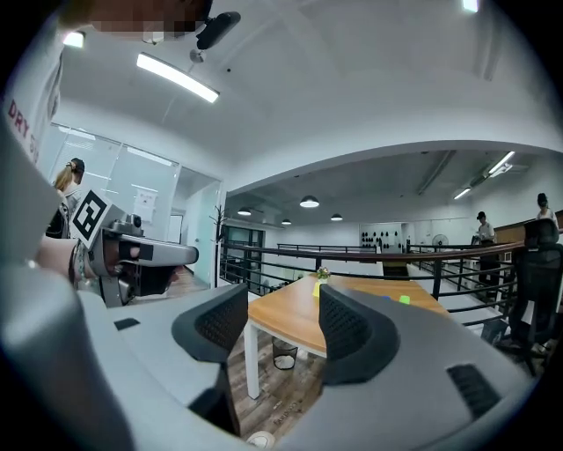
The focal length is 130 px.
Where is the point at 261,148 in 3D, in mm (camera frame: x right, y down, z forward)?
(-420, -1448, 2401)

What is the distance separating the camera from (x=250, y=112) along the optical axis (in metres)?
2.010

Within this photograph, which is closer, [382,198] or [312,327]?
[312,327]

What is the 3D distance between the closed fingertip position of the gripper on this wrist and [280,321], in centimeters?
50.6

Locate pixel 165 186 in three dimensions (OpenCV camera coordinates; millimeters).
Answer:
(-1977, -609, 1782)

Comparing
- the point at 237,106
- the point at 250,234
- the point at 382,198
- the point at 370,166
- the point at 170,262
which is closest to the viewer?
the point at 170,262

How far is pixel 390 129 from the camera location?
1.087m

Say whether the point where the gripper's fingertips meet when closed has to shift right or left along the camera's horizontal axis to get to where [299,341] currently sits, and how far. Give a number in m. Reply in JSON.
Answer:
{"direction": "right", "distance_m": 0.063}

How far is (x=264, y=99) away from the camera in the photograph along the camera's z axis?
1.756 meters

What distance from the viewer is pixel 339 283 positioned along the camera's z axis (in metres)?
0.986

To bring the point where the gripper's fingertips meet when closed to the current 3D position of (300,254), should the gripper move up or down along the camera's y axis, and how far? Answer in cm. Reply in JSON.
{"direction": "down", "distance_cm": 34.2}

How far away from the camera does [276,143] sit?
2.163 meters

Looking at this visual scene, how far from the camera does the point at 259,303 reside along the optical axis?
629mm

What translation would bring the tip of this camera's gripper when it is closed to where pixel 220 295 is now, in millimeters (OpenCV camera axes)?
(-30, -9, -37)

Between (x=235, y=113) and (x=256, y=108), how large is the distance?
420 mm

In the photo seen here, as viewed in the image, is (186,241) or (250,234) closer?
(186,241)

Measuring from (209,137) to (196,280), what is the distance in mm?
3272

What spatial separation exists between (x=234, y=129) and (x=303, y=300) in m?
3.146

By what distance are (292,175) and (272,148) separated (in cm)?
72.4

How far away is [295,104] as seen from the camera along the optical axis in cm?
184.7

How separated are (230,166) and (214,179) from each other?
490 mm

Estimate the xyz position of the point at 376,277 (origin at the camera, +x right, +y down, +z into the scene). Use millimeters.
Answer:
(908, 542, 1097)

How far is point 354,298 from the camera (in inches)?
2.56

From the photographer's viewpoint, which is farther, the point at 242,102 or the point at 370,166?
the point at 370,166

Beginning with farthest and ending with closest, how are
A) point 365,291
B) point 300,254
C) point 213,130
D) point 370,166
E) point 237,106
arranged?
point 370,166
point 213,130
point 237,106
point 300,254
point 365,291

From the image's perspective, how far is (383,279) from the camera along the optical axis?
1022 mm

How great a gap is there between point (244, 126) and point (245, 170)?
92.9 cm
